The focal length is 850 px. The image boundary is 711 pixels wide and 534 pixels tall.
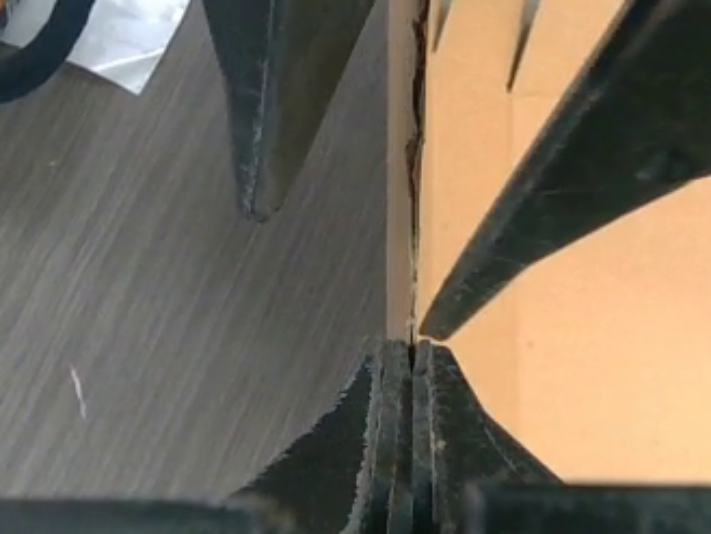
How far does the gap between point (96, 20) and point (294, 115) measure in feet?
1.065

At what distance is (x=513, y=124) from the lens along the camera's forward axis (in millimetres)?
426

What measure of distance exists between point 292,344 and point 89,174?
13.1cm

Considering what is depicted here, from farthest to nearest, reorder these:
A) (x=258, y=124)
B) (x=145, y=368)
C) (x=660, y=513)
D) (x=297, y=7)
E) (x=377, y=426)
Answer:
(x=145, y=368) > (x=258, y=124) > (x=297, y=7) > (x=377, y=426) > (x=660, y=513)

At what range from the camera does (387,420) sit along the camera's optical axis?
102 mm

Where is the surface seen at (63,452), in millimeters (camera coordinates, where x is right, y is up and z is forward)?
(-136, -87, 409)

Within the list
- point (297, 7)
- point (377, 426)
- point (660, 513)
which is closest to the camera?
point (660, 513)

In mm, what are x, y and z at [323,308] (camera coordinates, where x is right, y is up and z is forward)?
(-16, -20, 428)

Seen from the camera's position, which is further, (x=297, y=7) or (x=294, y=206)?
(x=294, y=206)

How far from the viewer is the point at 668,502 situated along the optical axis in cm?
3.3

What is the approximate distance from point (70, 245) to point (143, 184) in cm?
4.6

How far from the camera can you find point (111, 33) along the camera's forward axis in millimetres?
438

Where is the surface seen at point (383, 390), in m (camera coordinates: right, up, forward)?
(0.004, -0.016, 0.114)

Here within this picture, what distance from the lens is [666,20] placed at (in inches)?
2.98

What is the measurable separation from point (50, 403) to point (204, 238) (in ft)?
0.344

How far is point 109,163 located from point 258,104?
313 millimetres

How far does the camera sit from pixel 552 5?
441mm

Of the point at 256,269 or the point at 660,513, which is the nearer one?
the point at 660,513

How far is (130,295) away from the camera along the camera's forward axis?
423 millimetres

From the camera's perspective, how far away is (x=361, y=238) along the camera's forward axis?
0.434m

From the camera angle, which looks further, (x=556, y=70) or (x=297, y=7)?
(x=556, y=70)

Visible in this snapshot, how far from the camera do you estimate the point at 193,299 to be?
0.424 meters

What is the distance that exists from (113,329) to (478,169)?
0.194 meters
